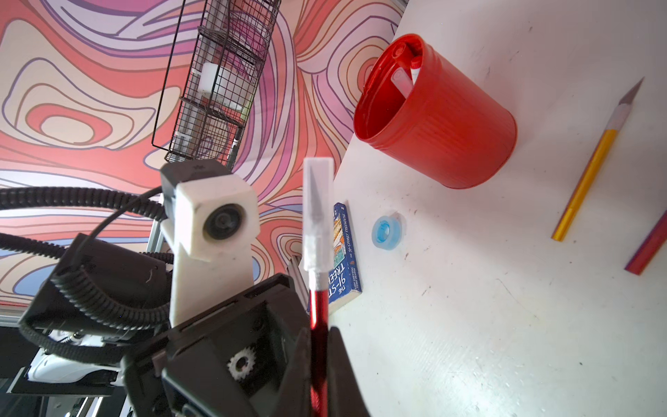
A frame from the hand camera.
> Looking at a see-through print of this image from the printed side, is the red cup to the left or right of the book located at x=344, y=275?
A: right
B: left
A
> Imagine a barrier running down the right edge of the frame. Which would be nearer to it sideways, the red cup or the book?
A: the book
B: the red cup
B
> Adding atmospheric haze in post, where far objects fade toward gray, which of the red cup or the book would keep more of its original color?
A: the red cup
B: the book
A
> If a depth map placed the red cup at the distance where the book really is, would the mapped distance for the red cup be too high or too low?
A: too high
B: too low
A
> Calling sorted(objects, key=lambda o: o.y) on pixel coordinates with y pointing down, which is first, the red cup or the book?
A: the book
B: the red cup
B
